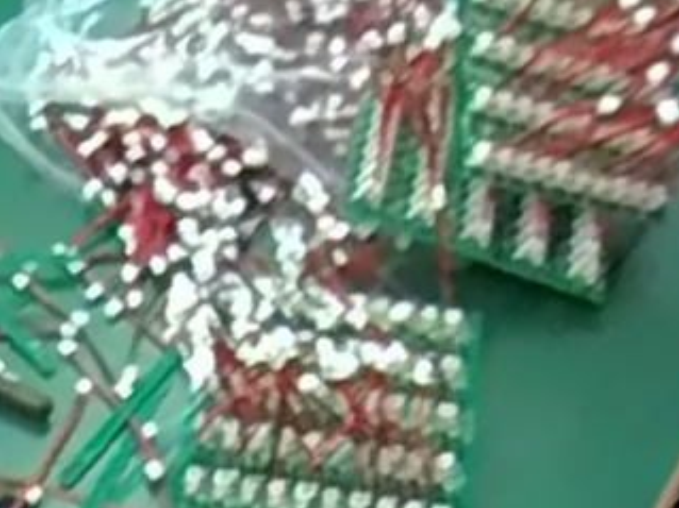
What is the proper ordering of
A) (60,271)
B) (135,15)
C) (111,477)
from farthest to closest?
(135,15), (60,271), (111,477)

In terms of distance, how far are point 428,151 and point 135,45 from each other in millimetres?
115

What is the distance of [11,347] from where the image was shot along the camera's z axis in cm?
47.4

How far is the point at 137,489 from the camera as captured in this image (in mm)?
446

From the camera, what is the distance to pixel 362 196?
50.4 cm

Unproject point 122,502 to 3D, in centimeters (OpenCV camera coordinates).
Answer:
(-6.0, 6.9, 44.4)

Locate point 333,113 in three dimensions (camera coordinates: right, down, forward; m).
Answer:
(-0.002, -0.047, 0.539)

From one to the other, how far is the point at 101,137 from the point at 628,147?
6.68 inches

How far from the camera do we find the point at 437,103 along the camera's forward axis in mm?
495

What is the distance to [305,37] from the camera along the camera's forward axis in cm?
56.7

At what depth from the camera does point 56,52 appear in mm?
543

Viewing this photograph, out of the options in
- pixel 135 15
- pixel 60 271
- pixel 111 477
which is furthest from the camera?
pixel 135 15

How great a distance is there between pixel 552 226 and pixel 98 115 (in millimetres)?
150

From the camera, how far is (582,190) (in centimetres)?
51.4

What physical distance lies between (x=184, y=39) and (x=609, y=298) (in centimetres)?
16.4

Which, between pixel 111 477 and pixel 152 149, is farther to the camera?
pixel 152 149

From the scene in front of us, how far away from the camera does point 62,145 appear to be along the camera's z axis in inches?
20.67

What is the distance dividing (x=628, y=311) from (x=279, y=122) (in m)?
0.126

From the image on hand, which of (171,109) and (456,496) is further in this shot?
(171,109)

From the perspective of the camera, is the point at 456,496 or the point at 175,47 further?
the point at 175,47

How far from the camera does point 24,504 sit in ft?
1.438

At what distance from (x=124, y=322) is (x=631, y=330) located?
161mm

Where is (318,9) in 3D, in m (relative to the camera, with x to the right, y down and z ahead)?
(-0.008, -0.086, 0.573)
